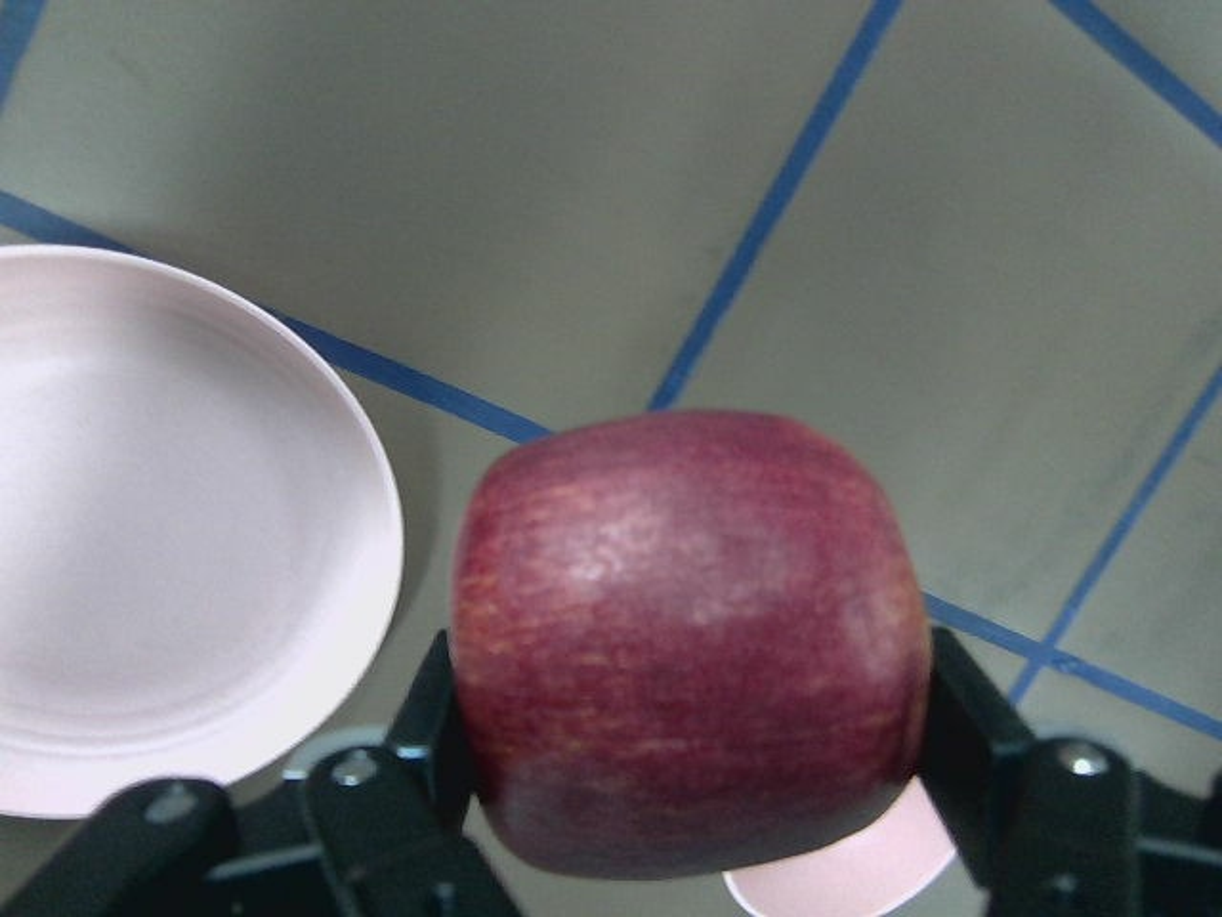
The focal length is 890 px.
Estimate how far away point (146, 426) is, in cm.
29.5
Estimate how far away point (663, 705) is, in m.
0.119
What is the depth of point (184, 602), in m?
0.317
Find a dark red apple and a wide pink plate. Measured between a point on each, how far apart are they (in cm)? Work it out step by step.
Dark red apple: at (690, 629), depth ~ 12.1 cm
Wide pink plate: at (201, 524), depth ~ 31.0 cm
Gap across the image ~ 15.6 cm
Depth gap = 31.0 - 12.1 = 18.9 cm
Straight-line distance = sqrt(gap across the image**2 + depth gap**2) = sqrt(15.6**2 + 18.9**2) = 24.5 cm
